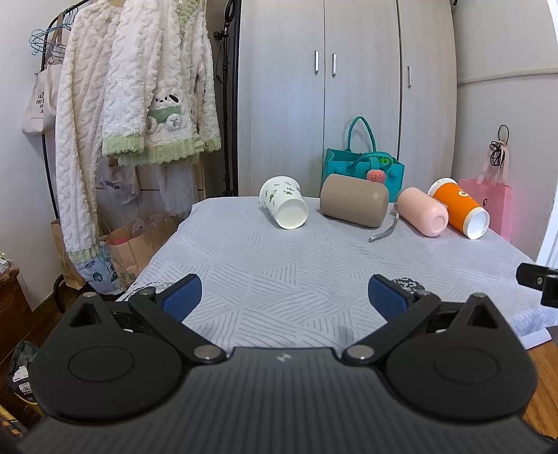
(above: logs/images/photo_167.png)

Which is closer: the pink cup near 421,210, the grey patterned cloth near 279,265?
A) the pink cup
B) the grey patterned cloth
B)

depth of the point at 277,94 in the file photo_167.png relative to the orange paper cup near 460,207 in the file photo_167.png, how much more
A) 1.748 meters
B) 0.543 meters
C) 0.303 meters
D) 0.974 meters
B)

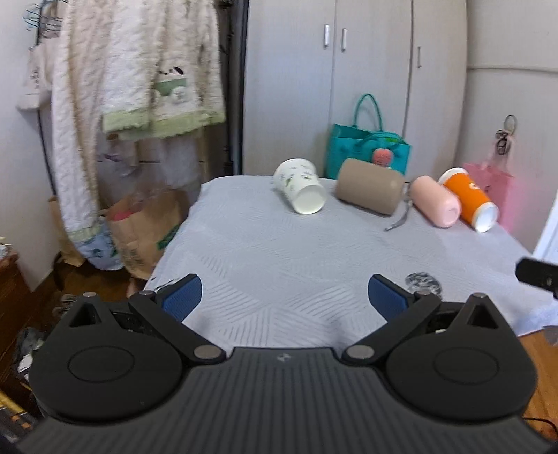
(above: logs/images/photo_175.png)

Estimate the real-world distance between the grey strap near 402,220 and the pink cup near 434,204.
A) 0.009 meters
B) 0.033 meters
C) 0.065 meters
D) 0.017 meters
C)

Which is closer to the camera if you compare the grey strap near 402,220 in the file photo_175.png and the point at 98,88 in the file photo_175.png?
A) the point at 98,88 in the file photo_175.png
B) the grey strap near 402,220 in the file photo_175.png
B)

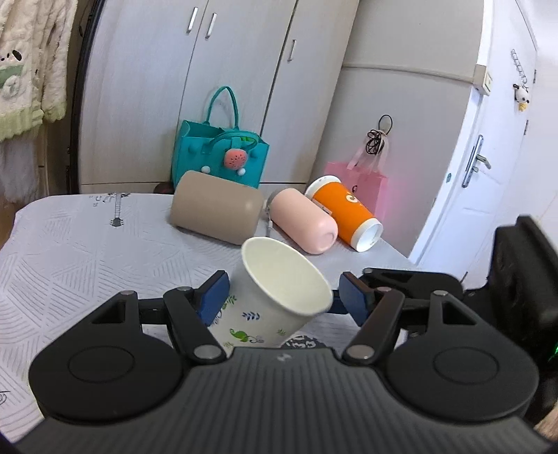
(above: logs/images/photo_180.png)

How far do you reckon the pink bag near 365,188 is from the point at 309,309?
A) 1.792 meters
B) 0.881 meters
B)

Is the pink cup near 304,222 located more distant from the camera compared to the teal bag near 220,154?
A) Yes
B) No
B)

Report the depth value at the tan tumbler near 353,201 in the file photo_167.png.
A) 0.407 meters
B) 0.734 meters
A)

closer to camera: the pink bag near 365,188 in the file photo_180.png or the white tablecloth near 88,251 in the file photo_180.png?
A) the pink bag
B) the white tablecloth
B)

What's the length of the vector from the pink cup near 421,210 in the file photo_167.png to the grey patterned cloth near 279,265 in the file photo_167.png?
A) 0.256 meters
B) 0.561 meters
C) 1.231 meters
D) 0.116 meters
A)

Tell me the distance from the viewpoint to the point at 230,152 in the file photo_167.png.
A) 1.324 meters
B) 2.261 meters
A)

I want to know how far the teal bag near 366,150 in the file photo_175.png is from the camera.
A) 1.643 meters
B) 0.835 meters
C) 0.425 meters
B)

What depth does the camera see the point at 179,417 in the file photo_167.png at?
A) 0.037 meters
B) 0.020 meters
A)

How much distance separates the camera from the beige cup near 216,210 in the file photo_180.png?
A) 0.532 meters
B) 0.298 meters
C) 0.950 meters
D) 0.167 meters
B)

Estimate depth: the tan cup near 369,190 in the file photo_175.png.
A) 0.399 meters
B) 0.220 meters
A)

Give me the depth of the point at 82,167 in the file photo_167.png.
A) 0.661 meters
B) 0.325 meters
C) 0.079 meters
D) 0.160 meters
A)

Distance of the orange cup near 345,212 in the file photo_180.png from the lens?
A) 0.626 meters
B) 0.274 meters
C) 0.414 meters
C)

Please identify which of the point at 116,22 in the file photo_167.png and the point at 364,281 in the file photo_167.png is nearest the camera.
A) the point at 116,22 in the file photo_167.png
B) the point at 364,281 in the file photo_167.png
B)

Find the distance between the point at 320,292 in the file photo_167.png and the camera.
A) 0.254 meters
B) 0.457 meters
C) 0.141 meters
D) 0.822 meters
A)

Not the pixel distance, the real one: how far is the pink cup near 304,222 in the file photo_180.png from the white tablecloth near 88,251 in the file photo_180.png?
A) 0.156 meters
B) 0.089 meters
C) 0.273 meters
C)

